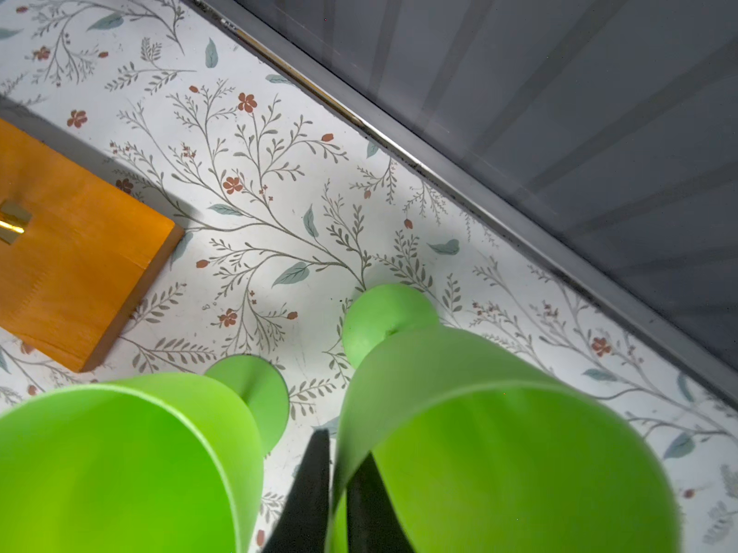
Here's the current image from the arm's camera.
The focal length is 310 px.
1. Compare the depth of the surface at (55, 254) and the surface at (34, 101). Which is farther?
The surface at (34, 101)
2. Compare the depth of the surface at (64, 182) and the surface at (596, 270). Which is farther?
The surface at (596, 270)
3. How far from the camera would you say the surface at (276, 299) is (inches)?
~9.8 inches
4. How far into the scene is the surface at (318, 262), counting from the camera (inches)?
~10.2 inches
5. What's the camera's distance to the surface at (418, 210) (inches)?
~11.1 inches
6. How long would a straight line from the surface at (64, 182) to the surface at (34, 101) be (inches)?
~3.8 inches
